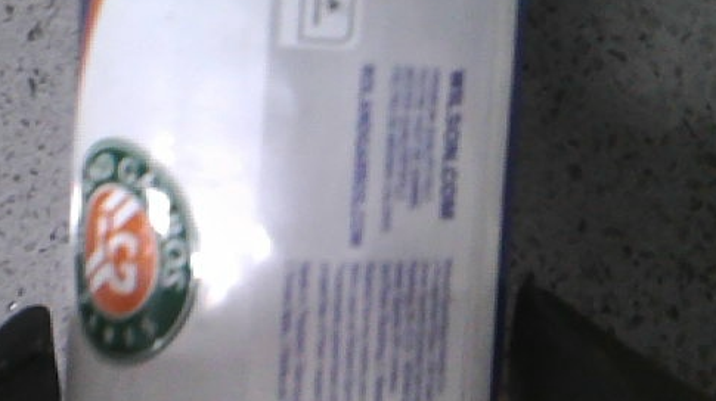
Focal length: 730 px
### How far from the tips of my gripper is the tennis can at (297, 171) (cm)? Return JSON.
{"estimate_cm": 4.0}

